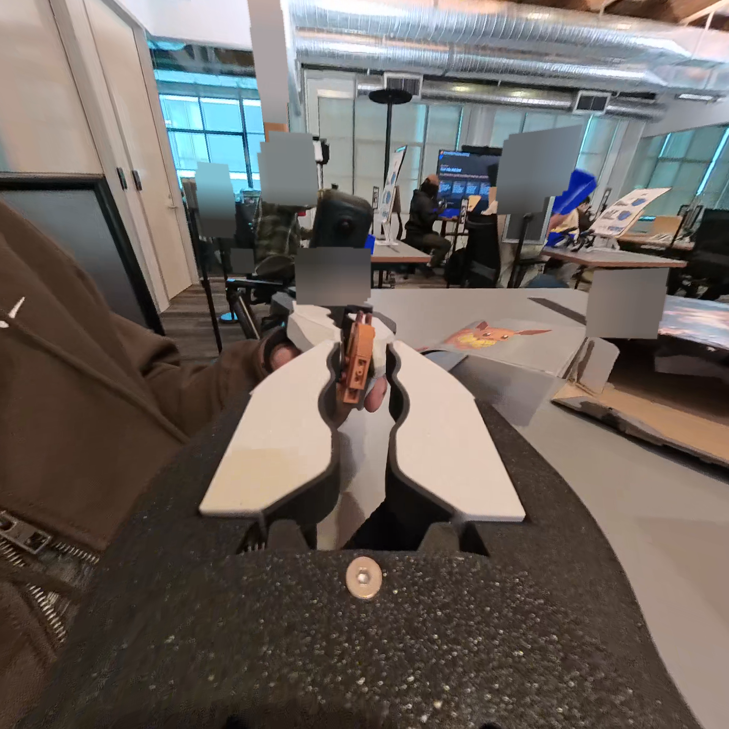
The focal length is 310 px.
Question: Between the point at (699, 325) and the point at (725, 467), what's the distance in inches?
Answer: 7.2

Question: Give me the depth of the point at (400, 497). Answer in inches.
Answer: 2.9

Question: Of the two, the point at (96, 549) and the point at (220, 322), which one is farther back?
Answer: point at (220, 322)

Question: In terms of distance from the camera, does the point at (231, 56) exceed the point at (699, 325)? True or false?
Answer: True

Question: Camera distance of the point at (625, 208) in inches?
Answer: 94.1

